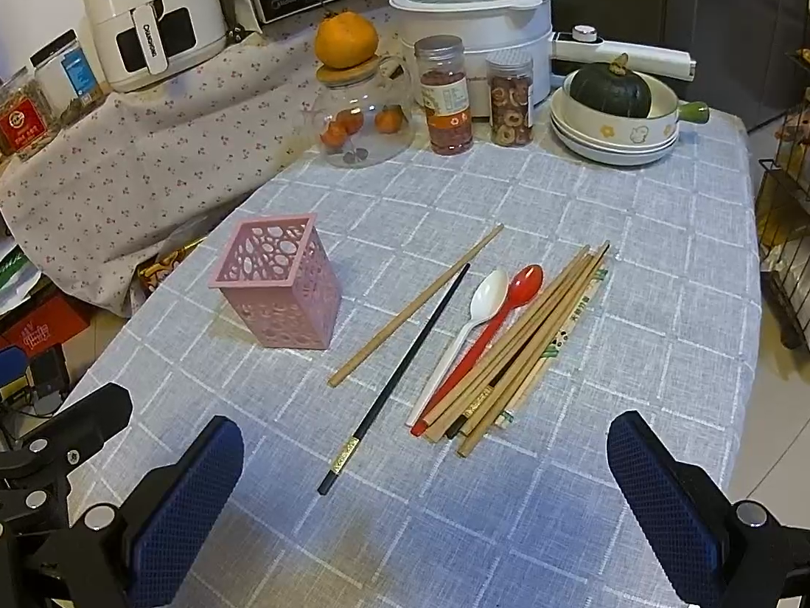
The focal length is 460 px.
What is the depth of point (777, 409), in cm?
52.9
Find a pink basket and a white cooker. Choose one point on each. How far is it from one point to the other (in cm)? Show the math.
Pink basket: pixel (288, 308), depth ≈ 35.2 cm
White cooker: pixel (493, 11), depth ≈ 47.6 cm
Offset across the image ≈ 40.7 cm
Depth offset = 47.6 − 35.2 = 12.4 cm
Straight-line distance = √(offset across the image² + depth offset²) = √(40.7² + 12.4²) = 42.5 cm
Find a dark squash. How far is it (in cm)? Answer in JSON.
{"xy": [612, 88], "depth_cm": 45.3}
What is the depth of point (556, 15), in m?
0.83
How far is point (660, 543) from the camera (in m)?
0.08
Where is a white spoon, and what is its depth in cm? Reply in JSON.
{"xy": [489, 294], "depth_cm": 40.7}
